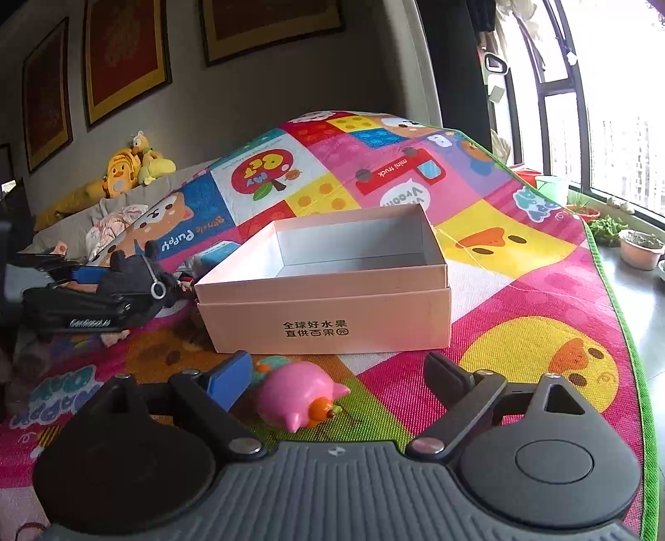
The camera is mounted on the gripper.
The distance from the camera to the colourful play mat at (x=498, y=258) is 344 millimetres.
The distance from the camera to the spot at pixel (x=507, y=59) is 1667 millimetres.
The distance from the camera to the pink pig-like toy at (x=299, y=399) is 145 millimetres.
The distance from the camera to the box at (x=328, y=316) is 224 millimetres.
